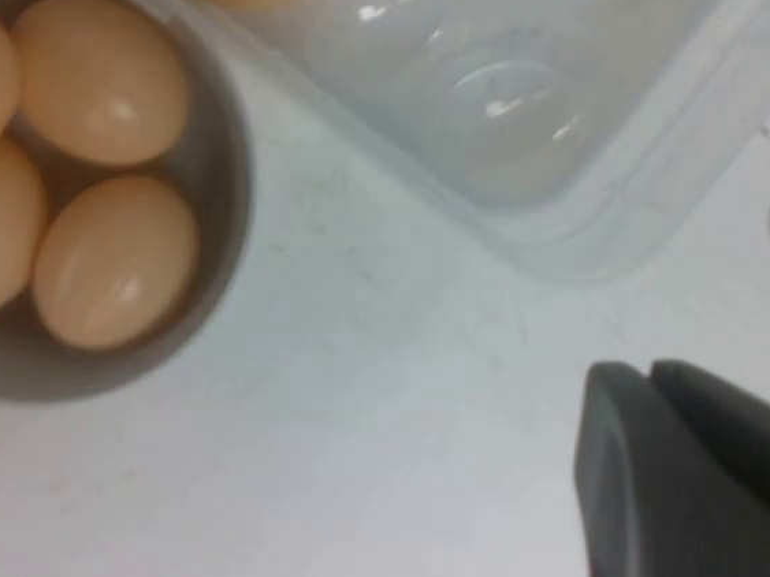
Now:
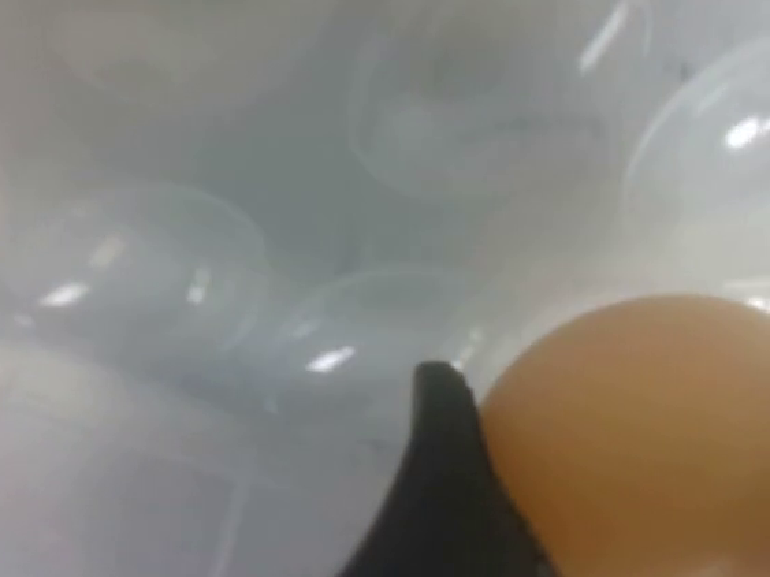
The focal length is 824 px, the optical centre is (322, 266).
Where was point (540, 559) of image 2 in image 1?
on the gripper
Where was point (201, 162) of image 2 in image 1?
out of view
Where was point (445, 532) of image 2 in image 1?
on the gripper
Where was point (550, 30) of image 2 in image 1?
out of view
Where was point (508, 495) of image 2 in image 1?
on the gripper
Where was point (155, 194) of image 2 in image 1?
out of view
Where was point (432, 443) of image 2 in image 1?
on the gripper
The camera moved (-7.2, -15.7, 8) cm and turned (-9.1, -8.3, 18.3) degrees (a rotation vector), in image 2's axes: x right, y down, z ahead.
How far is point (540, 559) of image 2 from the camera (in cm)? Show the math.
In image 1: it moves with the camera, so can't triangulate
Depth ≈ 6.1 cm
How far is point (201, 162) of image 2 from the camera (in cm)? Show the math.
In image 1: out of view, so can't triangulate
Depth ≈ 15.4 cm
